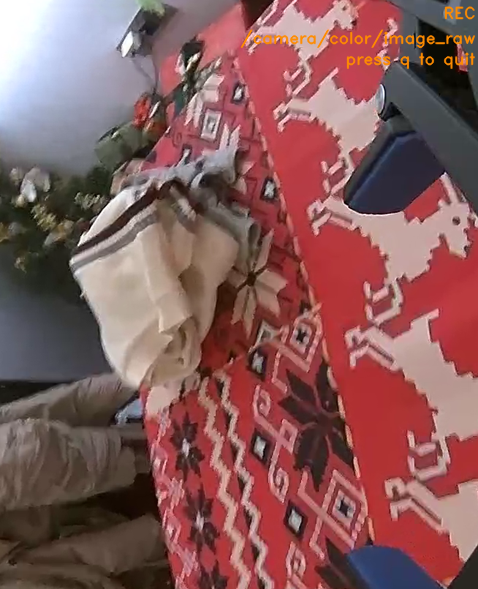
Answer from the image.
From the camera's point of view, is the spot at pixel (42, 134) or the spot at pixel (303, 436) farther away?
The spot at pixel (42, 134)

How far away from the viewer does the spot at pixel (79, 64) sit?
127.4 cm

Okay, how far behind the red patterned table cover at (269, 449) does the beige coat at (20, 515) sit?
58.7 cm

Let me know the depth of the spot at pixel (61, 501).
107.9 cm

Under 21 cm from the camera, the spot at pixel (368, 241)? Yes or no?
No

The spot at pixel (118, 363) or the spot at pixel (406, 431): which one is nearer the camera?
The spot at pixel (406, 431)

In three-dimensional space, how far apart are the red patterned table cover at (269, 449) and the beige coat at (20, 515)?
84.3 cm

